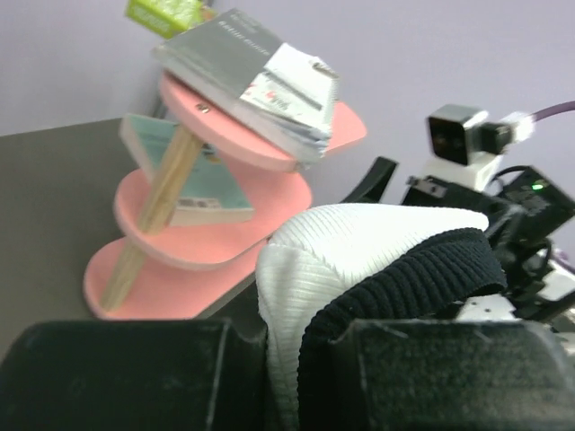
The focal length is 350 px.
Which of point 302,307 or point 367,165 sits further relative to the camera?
point 367,165

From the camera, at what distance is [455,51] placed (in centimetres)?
65.7

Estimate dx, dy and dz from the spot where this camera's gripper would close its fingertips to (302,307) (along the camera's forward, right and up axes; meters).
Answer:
(-0.064, 0.002, -0.003)

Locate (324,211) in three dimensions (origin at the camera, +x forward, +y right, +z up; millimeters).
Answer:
(105, 10, 1)

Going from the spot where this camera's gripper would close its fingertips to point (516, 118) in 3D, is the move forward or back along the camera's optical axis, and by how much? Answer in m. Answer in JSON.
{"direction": "forward", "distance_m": 0.116}

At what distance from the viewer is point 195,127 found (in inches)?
12.25

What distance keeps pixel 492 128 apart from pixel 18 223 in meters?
0.633

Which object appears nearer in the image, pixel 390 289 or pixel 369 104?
pixel 390 289

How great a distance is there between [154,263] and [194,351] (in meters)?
0.595

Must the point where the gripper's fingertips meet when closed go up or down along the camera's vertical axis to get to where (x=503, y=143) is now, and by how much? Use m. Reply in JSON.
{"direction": "up", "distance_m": 0.074}

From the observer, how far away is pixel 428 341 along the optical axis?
3.3 cm

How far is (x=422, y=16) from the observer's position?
25.77 inches

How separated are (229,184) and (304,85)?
7.04 inches

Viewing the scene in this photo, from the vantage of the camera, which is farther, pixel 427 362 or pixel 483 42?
pixel 483 42

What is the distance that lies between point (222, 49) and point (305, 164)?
6.10 inches

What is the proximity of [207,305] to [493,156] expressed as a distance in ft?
1.566

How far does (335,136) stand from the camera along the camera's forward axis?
486mm

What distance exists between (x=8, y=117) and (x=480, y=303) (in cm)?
87.8

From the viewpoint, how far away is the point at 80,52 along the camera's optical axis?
0.642m

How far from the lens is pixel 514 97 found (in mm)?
648

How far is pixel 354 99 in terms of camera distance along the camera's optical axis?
2.475 feet

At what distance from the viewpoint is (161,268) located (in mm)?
582

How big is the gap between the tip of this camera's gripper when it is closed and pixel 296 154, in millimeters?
220

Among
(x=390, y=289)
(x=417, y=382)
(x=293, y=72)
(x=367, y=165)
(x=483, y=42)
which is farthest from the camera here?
(x=367, y=165)

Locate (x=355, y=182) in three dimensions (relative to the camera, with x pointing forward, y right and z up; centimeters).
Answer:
(82.5, 14.8, 7.8)

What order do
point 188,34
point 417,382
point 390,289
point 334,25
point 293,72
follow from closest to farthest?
point 417,382, point 390,289, point 188,34, point 293,72, point 334,25

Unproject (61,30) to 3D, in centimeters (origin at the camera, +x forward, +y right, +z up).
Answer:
(58.6, -38.9, 31.3)
